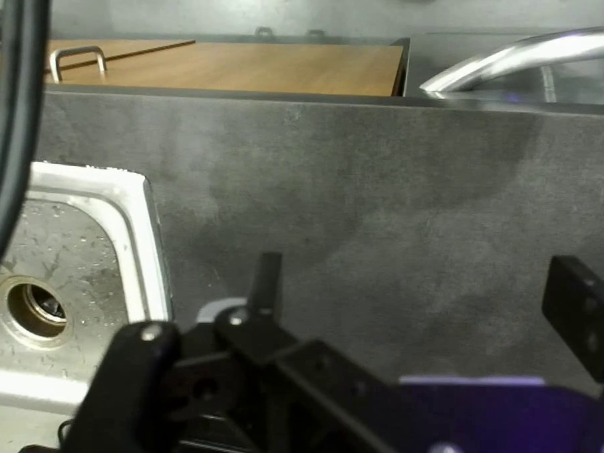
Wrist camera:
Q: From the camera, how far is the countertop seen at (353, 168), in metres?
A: 0.359m.
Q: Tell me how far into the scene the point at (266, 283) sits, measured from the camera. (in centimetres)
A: 13.5cm or so.
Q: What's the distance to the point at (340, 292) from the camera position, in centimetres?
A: About 40.8cm from the camera.
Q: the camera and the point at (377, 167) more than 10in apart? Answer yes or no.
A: Yes.
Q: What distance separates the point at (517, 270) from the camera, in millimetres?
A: 362mm from the camera.
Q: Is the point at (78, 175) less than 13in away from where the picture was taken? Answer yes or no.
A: No.
